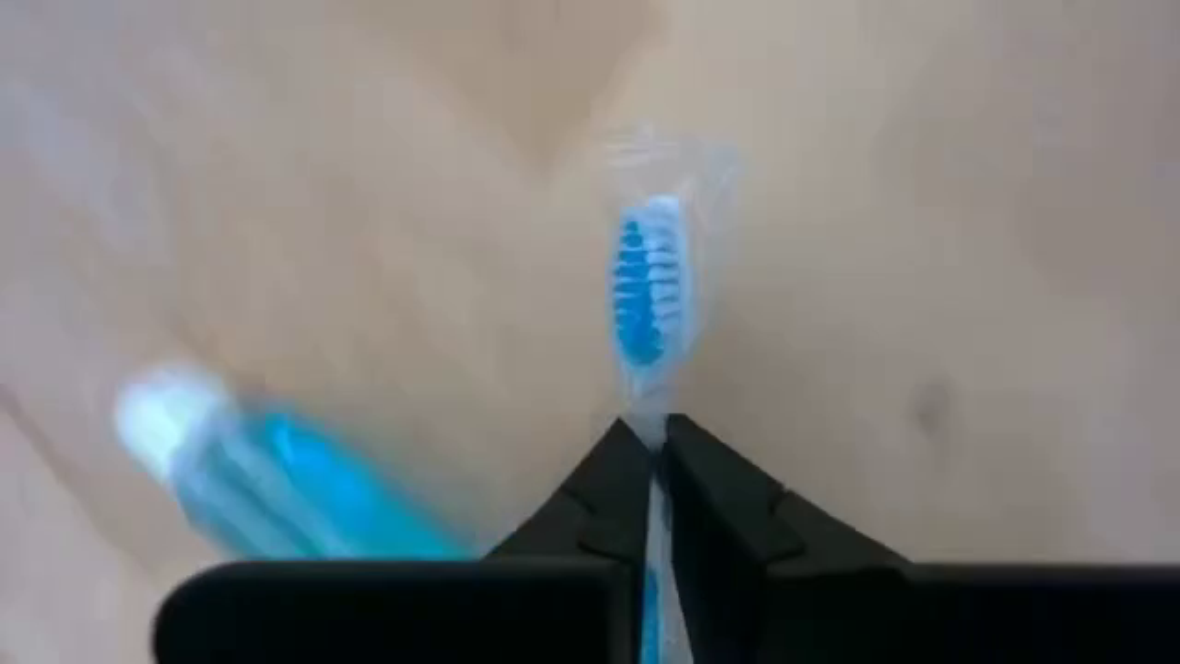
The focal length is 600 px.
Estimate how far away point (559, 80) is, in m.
0.134
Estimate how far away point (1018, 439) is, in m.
0.107
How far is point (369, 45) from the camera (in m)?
0.147
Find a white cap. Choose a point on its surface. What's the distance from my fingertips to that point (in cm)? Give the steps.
Where the fingertips would meet: at (649, 438), depth ≈ 10.9 cm
White cap: at (177, 395), depth ≈ 15.4 cm
Ahead = object depth - fingertip depth = 15.4 - 10.9 = 4.5 cm
Right of the fingertips ≈ -11.8 cm
Down from the fingertips ≈ -0.3 cm
Total distance = √(ahead² + right² + down²) = √(4.5² + (-11.8)² + (-0.3)²) = 12.6 cm
